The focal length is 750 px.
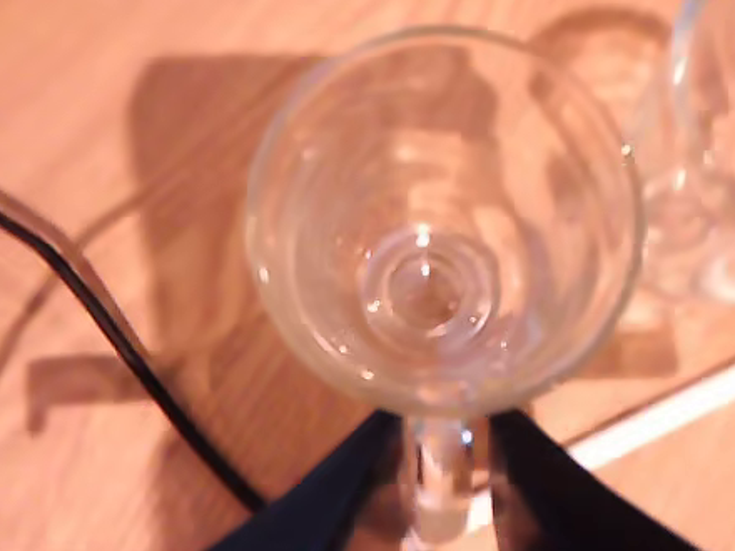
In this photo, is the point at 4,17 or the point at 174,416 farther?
the point at 4,17

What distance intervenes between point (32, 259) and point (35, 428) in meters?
0.050

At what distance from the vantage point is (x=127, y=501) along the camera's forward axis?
225 mm

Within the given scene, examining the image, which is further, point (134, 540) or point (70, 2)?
point (70, 2)

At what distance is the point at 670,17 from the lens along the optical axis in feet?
0.795

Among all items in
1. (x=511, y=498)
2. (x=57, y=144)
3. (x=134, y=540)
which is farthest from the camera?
(x=57, y=144)

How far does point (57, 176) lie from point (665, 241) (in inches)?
7.50

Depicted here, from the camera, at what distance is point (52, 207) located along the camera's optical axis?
0.242 metres

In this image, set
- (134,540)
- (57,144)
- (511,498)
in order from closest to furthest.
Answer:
1. (511,498)
2. (134,540)
3. (57,144)

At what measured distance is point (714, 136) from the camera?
0.765 ft

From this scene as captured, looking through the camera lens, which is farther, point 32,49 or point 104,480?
point 32,49

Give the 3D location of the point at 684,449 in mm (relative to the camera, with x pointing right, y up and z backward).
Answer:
(94, -52, -219)

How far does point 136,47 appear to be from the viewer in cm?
25.0

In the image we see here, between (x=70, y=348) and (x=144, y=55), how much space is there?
9.5cm

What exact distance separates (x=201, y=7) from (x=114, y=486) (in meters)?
0.152

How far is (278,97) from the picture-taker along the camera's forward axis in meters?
0.245

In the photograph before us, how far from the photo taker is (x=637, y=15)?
0.243 meters

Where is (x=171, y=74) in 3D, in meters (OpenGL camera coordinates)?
(-0.063, 0.065, -0.248)

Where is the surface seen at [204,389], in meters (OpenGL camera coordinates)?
(-0.048, -0.034, -0.230)

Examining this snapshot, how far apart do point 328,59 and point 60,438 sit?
14.1 centimetres

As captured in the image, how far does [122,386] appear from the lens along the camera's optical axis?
231 millimetres

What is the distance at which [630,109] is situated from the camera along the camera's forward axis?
23.8 cm
